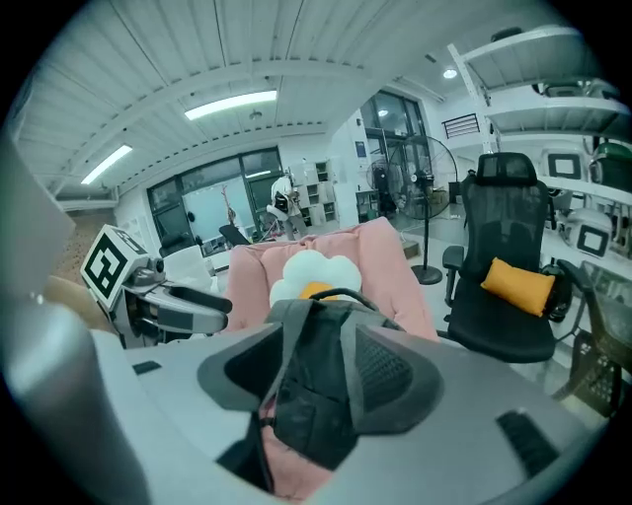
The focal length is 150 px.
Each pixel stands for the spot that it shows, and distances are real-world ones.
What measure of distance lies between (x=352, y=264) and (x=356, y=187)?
12.555ft

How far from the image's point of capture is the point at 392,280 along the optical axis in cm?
41.6

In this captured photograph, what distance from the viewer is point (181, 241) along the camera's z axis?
1.790 meters

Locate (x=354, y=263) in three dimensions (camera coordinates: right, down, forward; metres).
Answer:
(0.122, 0.042, 0.510)

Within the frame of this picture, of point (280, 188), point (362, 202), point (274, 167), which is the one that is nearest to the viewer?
point (280, 188)

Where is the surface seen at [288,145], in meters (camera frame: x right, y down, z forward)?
(-0.718, -2.534, 3.072)

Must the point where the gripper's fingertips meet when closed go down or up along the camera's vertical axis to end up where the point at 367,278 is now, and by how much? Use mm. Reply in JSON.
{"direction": "down", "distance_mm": 34}

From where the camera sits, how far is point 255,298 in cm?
52.1

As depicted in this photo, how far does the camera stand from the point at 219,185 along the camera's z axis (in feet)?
10.033

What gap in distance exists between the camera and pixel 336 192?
3120 mm

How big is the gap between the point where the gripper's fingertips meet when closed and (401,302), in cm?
37.8

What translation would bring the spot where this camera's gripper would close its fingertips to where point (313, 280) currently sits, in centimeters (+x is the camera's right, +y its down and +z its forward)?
(-1.1, 4.2, 37.9)

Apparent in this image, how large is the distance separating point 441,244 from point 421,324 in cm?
183.5

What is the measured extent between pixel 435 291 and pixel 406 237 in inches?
43.48

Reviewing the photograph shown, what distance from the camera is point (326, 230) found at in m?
3.332

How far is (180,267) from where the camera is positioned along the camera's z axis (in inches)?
42.57

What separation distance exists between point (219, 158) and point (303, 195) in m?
2.263

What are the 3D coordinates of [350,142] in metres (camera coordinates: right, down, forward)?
(0.821, -2.904, 3.396)

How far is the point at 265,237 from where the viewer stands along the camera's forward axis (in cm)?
358.8

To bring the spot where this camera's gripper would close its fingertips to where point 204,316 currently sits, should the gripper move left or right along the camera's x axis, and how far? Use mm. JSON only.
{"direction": "left", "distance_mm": 123}

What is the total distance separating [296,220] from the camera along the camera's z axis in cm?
269.2

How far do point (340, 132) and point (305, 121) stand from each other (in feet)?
3.192

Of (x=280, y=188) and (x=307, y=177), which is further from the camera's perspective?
(x=307, y=177)

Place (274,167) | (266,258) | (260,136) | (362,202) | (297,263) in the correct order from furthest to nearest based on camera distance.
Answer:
(362,202) > (274,167) > (260,136) > (266,258) > (297,263)

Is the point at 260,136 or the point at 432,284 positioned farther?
the point at 260,136

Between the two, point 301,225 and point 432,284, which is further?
point 301,225

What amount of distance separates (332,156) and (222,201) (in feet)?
9.653
